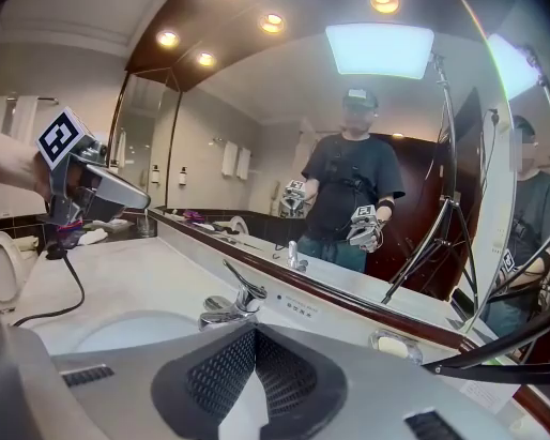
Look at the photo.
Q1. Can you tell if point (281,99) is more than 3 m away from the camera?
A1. Nope

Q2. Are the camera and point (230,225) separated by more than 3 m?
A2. Nope

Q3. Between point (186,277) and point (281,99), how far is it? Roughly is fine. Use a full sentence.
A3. The vector from point (281,99) to point (186,277) has a length of 1.9 m.

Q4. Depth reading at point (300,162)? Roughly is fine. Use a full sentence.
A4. The distance from the camera to point (300,162) is 2.0 m.

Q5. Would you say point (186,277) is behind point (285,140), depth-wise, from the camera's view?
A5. Nope

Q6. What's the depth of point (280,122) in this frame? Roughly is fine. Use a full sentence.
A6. In this image, the depth of point (280,122) is roughly 2.0 m.

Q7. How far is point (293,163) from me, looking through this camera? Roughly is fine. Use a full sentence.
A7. The estimated depth of point (293,163) from the camera is 1.9 m.

